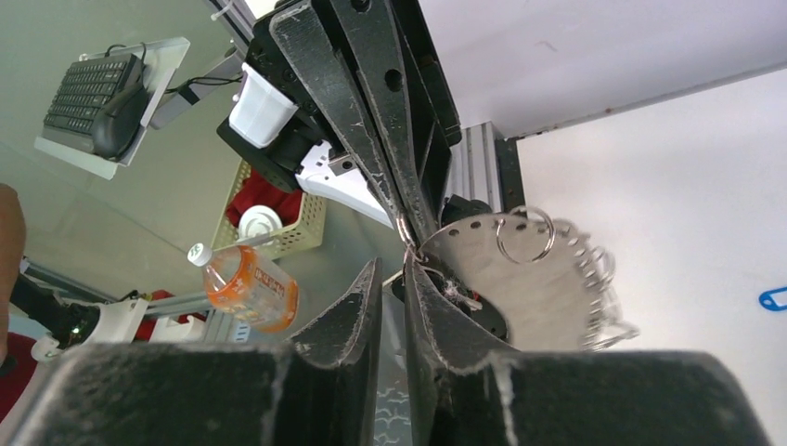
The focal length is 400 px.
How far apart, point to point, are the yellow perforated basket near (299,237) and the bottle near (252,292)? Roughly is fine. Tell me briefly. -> My estimate is 158 mm.
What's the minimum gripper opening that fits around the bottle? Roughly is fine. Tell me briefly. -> Close to 95 mm.
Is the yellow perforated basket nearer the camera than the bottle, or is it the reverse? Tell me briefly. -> The bottle is nearer.
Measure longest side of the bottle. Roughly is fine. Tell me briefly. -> I'd put the bottle at 197 mm.
